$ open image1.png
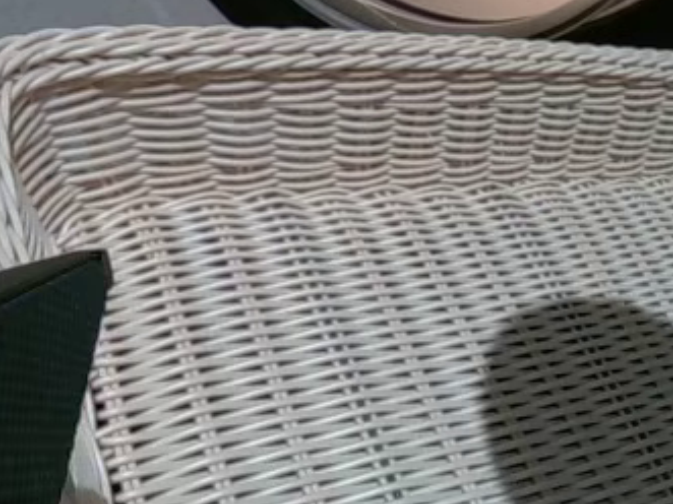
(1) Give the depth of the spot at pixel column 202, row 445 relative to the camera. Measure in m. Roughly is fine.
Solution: Approximately 0.24 meters
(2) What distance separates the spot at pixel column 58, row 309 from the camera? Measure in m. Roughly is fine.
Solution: Approximately 0.09 meters
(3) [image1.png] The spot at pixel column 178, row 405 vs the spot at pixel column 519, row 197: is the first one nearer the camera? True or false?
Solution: True
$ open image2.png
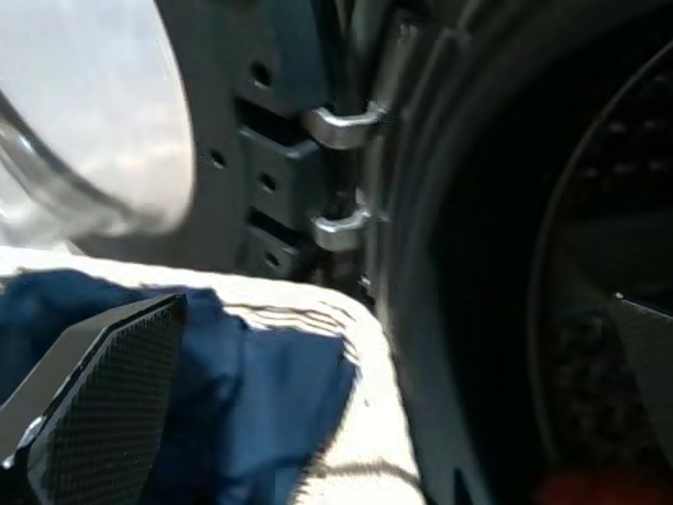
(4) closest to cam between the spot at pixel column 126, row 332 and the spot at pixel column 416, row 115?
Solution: The spot at pixel column 126, row 332
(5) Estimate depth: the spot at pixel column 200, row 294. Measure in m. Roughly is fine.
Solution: Approximately 0.27 meters
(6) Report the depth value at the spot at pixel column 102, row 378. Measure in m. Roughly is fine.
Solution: Approximately 0.08 meters
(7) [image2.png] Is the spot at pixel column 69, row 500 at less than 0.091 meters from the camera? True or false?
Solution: True
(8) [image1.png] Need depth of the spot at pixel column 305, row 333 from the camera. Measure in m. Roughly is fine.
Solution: Approximately 0.28 meters
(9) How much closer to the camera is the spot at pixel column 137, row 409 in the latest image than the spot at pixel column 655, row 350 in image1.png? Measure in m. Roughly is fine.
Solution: 0.24 meters
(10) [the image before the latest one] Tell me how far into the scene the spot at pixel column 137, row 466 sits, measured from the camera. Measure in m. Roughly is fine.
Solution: Approximately 0.23 meters
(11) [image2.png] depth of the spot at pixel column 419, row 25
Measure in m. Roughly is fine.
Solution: Approximately 0.18 meters
